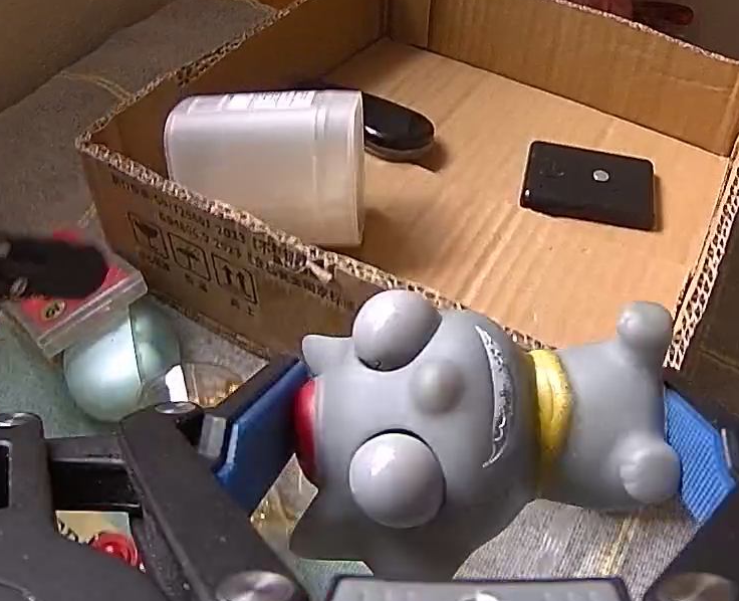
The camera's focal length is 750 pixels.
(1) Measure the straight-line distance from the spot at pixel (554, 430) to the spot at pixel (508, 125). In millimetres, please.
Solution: About 324 mm
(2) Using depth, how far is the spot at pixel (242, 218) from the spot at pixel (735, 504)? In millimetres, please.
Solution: About 218 mm
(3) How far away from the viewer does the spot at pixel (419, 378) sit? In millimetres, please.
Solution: About 109 mm
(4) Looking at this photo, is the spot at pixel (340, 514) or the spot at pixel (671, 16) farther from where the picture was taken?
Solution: The spot at pixel (671, 16)
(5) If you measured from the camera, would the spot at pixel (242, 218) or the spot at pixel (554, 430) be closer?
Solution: The spot at pixel (554, 430)
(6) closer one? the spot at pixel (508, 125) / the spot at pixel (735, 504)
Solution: The spot at pixel (735, 504)
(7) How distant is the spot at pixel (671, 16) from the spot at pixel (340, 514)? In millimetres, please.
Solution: About 1237 mm
